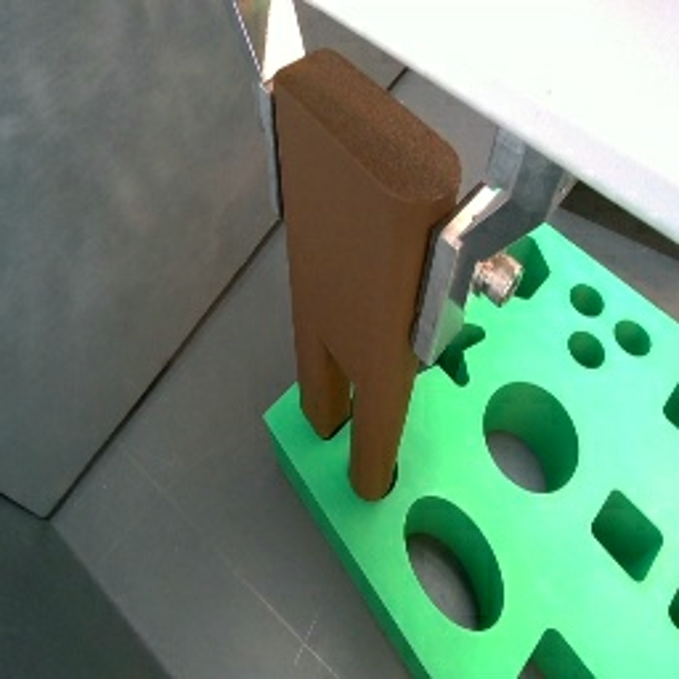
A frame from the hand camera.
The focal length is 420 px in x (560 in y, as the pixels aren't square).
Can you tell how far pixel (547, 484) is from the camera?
0.268 m
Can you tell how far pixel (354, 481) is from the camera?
0.219 m
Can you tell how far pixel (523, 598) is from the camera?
0.199 m
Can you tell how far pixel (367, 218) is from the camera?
0.119 m
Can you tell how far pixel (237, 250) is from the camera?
0.363 m
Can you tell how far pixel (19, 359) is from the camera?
0.270 m
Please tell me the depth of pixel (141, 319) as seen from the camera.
0.316 m
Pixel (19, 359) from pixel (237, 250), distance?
0.169 m
